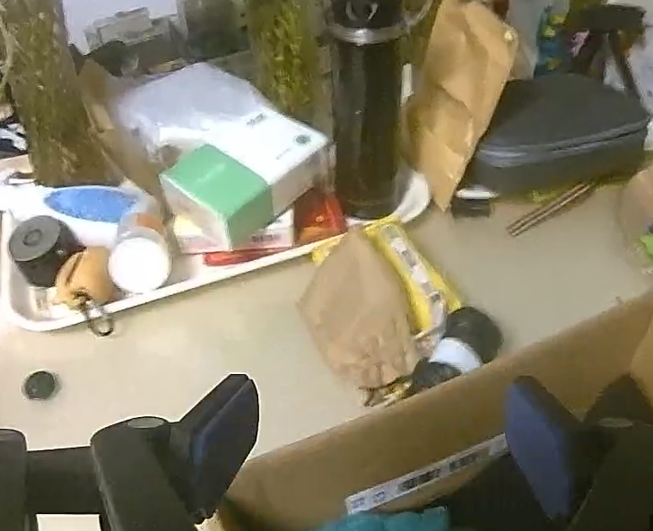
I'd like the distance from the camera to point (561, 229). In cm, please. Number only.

63.5

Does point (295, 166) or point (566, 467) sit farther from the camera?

point (295, 166)

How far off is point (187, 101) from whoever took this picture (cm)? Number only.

68.4

